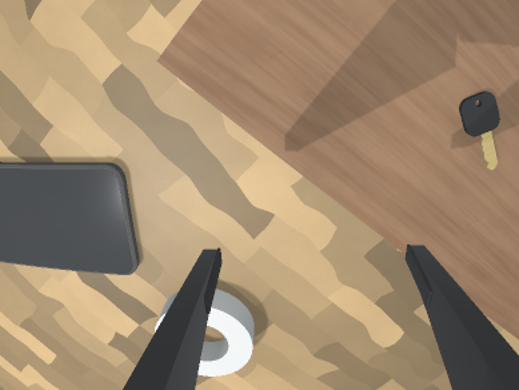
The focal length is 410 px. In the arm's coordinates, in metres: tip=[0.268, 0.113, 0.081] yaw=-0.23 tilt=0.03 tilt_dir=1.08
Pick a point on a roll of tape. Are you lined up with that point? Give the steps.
Roll of tape: pixel (232, 327)
Where the gripper would land: (306, 192)
Offset right in the image ≈ -0.043 m
Offset up in the image ≈ -0.080 m
Image right, in the arm's axes = (cos(yaw), sin(yaw)) = (cos(-0.23), sin(-0.23)) = (0.974, -0.228)
Image up, in the arm's axes = (-sin(yaw), cos(yaw)) = (0.228, 0.974)
Move = offset right × image right + offset up × image up = -0.043 × (0.974, -0.228) + (-0.080) × (0.228, 0.974) = (-0.060, -0.068) m
Target = tip + move = (0.268, 0.113) + (-0.060, -0.068) = (0.208, 0.045) m
Length of the move = √((-0.060)² + (-0.068)²) = 0.091 m
Lined up (within 0.02 m)? 0.091 ≥ 0.02, so no
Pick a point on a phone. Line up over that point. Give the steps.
Phone: pixel (43, 214)
Where the gripper would land: (306, 192)
Offset right in the image ≈ -0.158 m
Offset up in the image ≈ -0.014 m
Image right, in the arm's axes = (cos(yaw), sin(yaw)) = (cos(-0.23), sin(-0.23)) = (0.974, -0.228)
Image up, in the arm's axes = (-sin(yaw), cos(yaw)) = (0.228, 0.974)
Move = offset right × image right + offset up × image up = -0.158 × (0.974, -0.228) + (-0.014) × (0.228, 0.974) = (-0.157, 0.022) m
Target = tip + move = (0.268, 0.113) + (-0.157, 0.022) = (0.111, 0.135) m
Length of the move = √((-0.157)² + 0.022²) = 0.159 m
Lined up to begin with (within 0.02 m)? 0.159 ≥ 0.02, so no
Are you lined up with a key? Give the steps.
Key: pixel (482, 122)
Where the gripper would land: (306, 192)
Offset right in the image ≈ 0.095 m
Offset up in the image ≈ 0.040 m
Image right, in the arm's axes = (cos(yaw), sin(yaw)) = (cos(-0.23), sin(-0.23)) = (0.974, -0.228)
Image up, in the arm's axes = (-sin(yaw), cos(yaw)) = (0.228, 0.974)
Move = offset right × image right + offset up × image up = 0.095 × (0.974, -0.228) + 0.040 × (0.228, 0.974) = (0.102, 0.017) m
Target = tip + move = (0.268, 0.113) + (0.102, 0.017) = (0.370, 0.130) m
Length of the move = √(0.102² + 0.017²) = 0.103 m
Lined up (within 0.02 m)? 0.103 ≥ 0.02, so no
